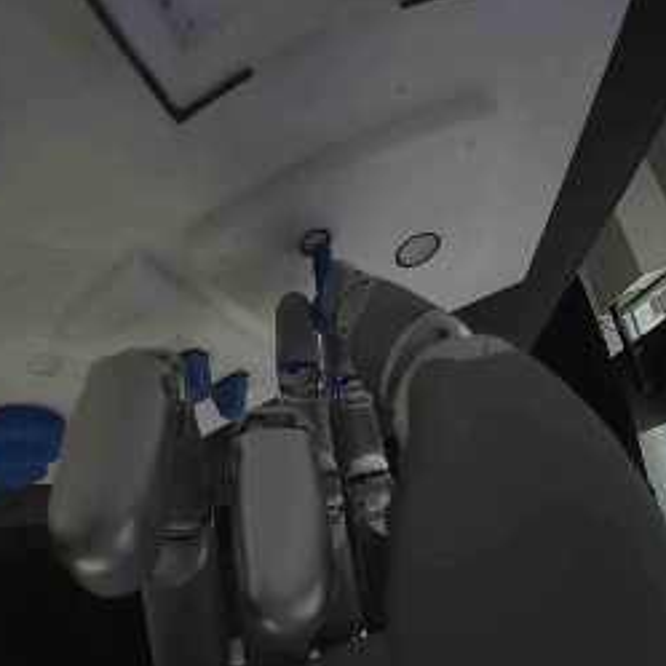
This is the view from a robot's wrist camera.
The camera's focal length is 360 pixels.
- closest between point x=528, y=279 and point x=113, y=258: point x=113, y=258
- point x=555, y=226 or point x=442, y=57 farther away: point x=555, y=226
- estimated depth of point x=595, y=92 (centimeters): 11.0
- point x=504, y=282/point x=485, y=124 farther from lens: point x=504, y=282
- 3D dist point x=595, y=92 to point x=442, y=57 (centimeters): 7.5
